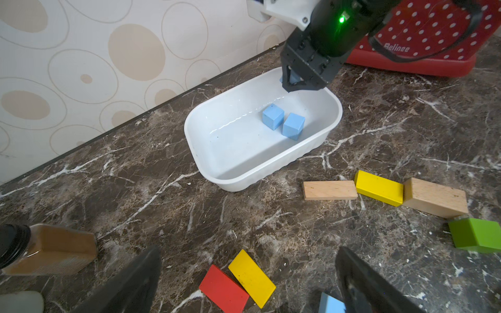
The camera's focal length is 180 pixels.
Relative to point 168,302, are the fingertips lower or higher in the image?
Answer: higher
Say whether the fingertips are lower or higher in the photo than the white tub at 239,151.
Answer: lower
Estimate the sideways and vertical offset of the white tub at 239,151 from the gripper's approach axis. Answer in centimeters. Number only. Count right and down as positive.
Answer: [-1.8, 5.5]
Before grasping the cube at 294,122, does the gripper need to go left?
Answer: no
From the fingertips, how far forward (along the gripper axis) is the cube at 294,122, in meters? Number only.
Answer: 0.242
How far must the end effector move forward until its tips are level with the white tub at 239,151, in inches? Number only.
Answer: 9.4
